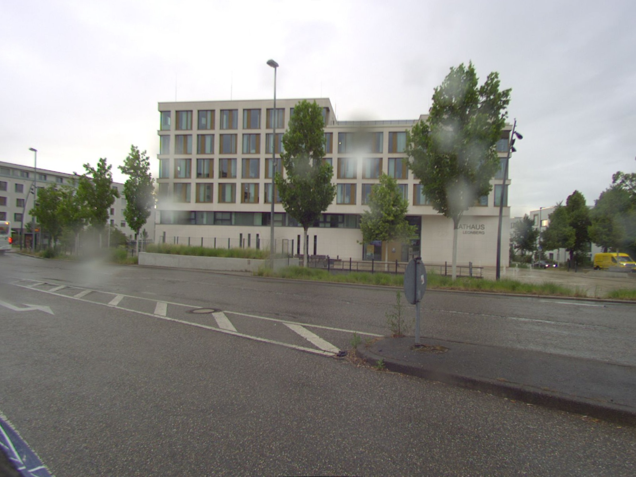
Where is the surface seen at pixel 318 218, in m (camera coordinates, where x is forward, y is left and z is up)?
(18.54, -0.03, 0.91)

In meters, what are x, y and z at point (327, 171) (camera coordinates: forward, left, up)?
(17.85, -0.44, 2.92)

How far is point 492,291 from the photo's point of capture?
12316mm

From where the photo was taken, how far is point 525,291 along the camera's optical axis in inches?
473

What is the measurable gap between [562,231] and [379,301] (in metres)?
42.6

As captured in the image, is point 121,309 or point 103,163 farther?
point 103,163

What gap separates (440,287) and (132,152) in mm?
21333

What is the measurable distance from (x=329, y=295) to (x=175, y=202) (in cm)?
4834

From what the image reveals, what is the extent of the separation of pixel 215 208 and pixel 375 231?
1250 inches

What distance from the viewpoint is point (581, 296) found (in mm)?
11291

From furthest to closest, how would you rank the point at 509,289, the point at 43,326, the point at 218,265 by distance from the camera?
the point at 218,265, the point at 509,289, the point at 43,326

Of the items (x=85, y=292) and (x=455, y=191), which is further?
(x=455, y=191)

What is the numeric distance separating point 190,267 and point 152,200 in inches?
289

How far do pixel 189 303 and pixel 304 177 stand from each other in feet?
30.0

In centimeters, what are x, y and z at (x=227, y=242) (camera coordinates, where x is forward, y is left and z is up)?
(5375, 1222, -51)

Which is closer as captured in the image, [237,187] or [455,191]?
[455,191]

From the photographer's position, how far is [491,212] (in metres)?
48.7

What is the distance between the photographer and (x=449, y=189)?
14.5 m

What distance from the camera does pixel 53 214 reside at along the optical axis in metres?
31.1

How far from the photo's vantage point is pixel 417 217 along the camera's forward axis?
175ft

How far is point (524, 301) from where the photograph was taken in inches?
416

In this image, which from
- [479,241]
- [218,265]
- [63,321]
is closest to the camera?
[63,321]

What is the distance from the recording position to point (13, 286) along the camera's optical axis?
14092 mm
